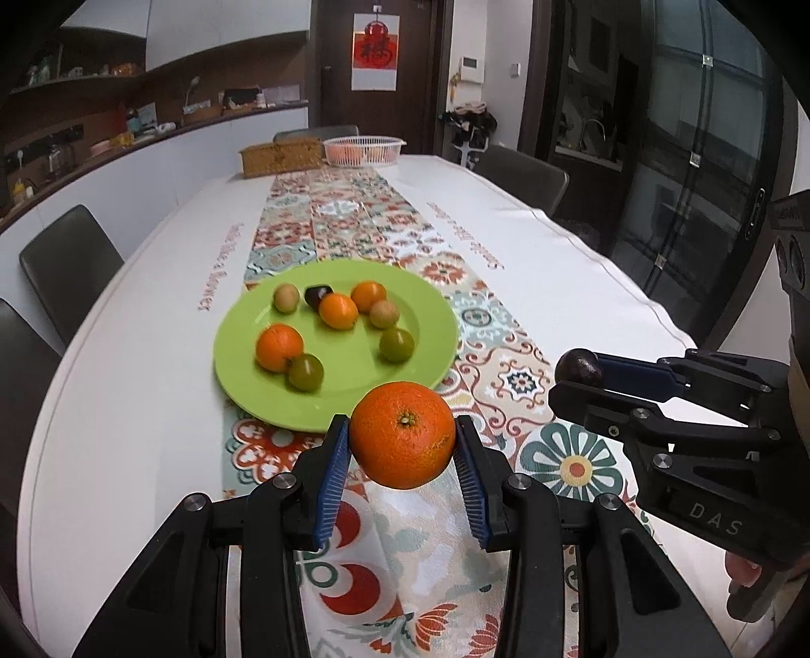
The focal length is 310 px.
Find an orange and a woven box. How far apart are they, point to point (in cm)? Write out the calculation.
Orange: at (403, 425), depth ≈ 10.3 cm
Woven box: at (296, 154), depth ≈ 77.6 cm
Offset in the image plane ≈ 67.9 cm
Depth offset = 77.6 − 10.3 = 67.3 cm
Distance = √(offset in the image plane² + depth offset²) = √(67.9² + 67.3²) = 95.6 cm
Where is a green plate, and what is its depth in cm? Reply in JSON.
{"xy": [350, 357], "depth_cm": 26.1}
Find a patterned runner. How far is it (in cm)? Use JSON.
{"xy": [400, 581], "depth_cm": 14.1}
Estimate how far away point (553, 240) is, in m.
0.502
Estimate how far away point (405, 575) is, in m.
0.144
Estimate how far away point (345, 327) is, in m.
0.277
